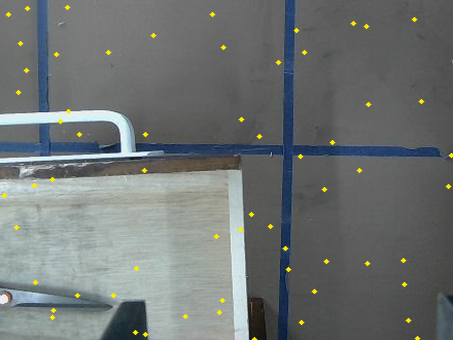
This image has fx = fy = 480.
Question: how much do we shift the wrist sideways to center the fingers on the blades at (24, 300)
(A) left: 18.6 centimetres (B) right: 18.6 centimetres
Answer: A

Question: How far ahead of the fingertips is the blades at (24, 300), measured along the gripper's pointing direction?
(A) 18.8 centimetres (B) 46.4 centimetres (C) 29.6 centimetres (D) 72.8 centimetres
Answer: A

